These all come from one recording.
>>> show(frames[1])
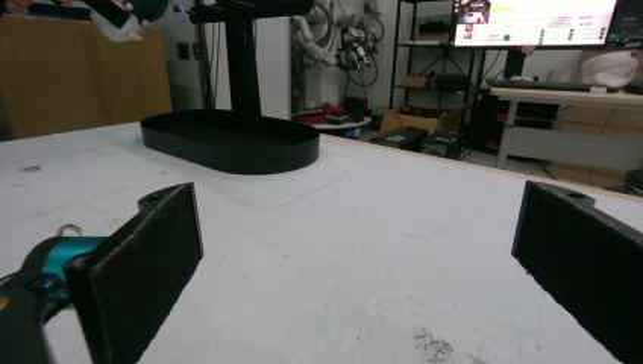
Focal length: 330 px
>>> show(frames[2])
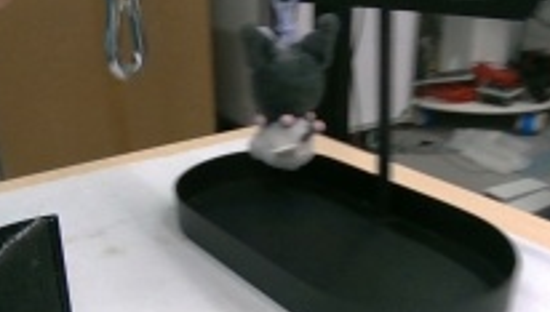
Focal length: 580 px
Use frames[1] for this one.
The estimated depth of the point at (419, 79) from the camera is 2997 mm.
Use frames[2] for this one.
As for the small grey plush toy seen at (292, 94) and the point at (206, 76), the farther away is the point at (206, 76).
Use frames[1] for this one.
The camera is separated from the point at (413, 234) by 259 mm.
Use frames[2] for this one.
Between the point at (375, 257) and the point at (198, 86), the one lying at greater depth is the point at (198, 86).
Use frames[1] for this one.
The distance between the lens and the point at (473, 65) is 2877 mm.
